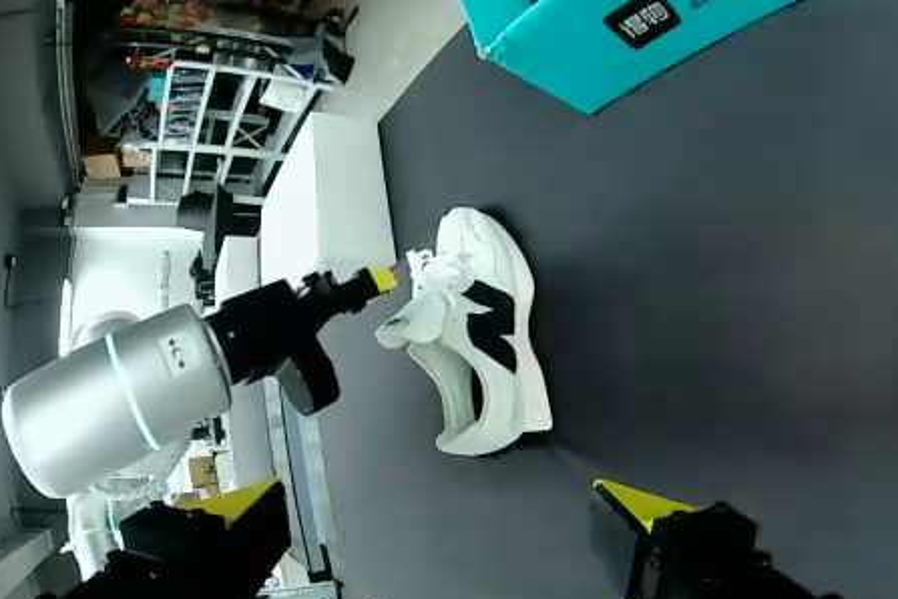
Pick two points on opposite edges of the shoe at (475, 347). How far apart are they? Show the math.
Physical size ≈ 23.0 cm
Opposite edges: (427, 251), (520, 437)
Size in the image = √((520 − 427)² + (437 − 251)²) = 208 px
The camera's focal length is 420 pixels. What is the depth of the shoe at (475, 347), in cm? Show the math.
Depth = focal length × physical size ÷ size in the image = 420 × 23.0 ÷ 208 = 46.4 cm
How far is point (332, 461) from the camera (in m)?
0.961
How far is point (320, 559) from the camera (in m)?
1.226
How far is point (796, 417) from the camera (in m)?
0.237
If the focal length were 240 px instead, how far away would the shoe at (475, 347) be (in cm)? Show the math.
Depth = focal length × physical size ÷ size in the image = 240 × 23.0 ÷ 208 = 26.5 cm
